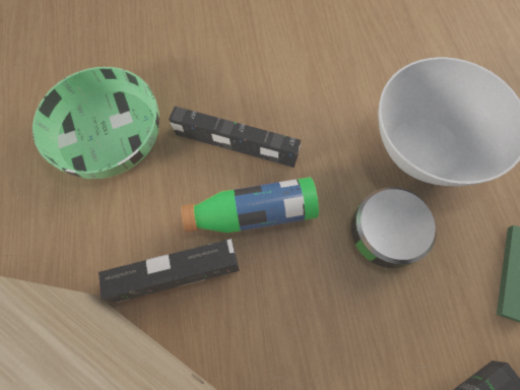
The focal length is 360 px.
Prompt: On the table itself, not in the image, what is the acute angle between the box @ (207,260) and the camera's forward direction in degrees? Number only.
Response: 78

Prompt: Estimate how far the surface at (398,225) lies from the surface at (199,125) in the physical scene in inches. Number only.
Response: 9.8

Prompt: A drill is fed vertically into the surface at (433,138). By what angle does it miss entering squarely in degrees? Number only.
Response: 0

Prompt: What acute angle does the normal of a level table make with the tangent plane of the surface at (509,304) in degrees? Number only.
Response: 89

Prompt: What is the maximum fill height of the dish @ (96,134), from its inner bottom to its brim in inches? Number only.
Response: 1.3

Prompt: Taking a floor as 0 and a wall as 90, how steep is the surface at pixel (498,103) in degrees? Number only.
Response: 70

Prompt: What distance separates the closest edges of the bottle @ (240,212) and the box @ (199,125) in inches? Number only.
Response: 1.0

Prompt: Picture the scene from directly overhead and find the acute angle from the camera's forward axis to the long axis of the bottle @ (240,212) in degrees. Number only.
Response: 83

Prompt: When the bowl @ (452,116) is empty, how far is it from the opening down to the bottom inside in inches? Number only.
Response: 2.8

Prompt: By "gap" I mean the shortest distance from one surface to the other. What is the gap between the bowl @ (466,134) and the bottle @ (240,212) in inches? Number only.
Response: 3.4

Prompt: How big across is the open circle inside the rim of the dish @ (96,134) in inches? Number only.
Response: 5.6

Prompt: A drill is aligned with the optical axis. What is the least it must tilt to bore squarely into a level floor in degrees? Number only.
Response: 20

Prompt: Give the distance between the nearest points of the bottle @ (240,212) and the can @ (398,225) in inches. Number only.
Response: 1.6

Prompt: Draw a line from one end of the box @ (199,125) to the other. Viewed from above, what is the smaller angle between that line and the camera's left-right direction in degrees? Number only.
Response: 18

